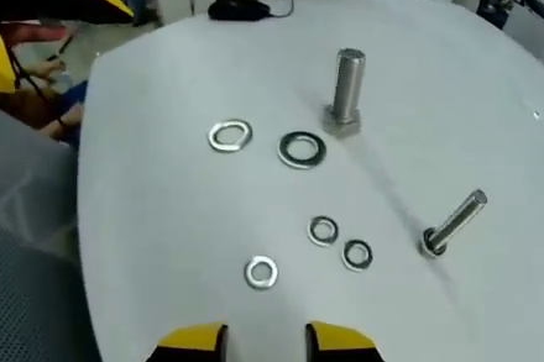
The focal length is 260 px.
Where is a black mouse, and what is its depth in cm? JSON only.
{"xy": [245, 10], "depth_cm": 32.8}
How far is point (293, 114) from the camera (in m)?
0.209
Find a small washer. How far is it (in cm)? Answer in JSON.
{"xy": [301, 136], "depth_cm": 19.4}
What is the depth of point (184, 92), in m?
0.245
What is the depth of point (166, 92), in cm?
25.0
